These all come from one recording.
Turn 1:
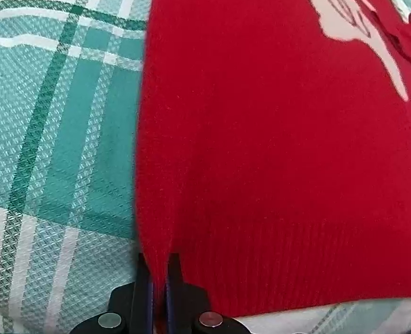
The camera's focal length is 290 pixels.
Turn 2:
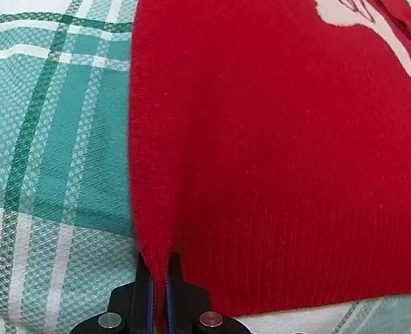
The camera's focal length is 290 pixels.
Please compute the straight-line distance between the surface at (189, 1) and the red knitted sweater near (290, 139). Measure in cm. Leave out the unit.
8.8
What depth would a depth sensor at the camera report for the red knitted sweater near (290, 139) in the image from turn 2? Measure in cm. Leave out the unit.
12.3
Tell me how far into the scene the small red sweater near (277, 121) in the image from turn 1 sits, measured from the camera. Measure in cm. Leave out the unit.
13.3
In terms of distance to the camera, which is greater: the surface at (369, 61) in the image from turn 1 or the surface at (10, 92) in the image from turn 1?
surface at (369, 61) in the image from turn 1
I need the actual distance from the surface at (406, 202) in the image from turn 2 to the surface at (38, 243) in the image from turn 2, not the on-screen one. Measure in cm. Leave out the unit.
17.6
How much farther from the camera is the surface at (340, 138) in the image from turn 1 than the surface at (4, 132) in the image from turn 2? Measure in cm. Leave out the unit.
5.8
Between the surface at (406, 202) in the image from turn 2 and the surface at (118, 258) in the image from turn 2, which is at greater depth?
surface at (406, 202) in the image from turn 2
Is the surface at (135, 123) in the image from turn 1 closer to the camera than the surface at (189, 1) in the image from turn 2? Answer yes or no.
yes
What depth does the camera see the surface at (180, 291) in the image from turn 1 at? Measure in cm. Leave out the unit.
8.6
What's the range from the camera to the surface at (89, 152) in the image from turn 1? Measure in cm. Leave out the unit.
9.8
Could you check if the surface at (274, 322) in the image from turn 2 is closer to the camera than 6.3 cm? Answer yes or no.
no
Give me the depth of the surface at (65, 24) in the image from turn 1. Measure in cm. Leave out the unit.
10.9
